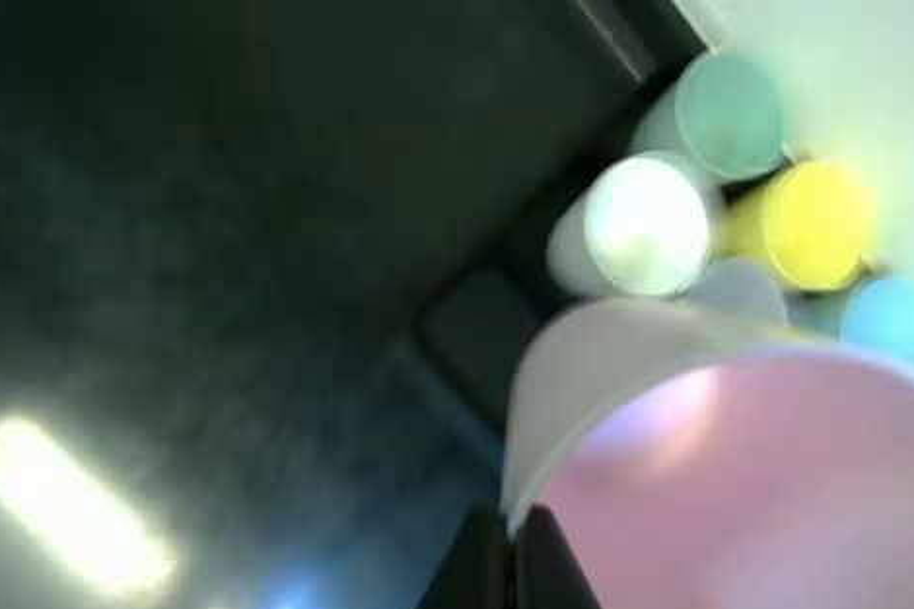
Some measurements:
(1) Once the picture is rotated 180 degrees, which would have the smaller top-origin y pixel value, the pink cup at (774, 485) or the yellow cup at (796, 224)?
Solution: The pink cup.
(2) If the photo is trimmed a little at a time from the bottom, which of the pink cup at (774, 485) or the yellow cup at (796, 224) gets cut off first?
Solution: The pink cup.
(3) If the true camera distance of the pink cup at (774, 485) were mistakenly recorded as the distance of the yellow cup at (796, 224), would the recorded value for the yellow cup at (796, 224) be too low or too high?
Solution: Too low.
